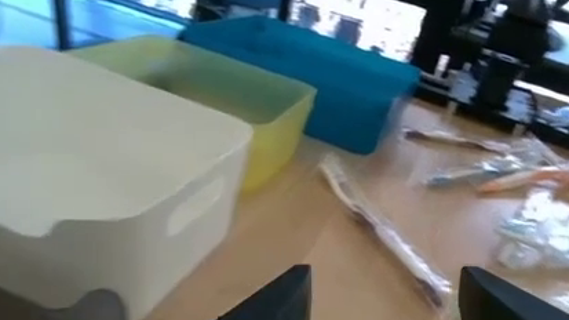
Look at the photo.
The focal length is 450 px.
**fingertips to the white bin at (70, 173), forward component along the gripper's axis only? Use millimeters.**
I'd say 228 mm.

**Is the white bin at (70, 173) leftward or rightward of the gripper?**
Left, judging by the image.

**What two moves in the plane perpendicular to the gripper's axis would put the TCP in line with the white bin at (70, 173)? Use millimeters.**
It's 218 mm to the left and 35 mm down in the gripper's frame.

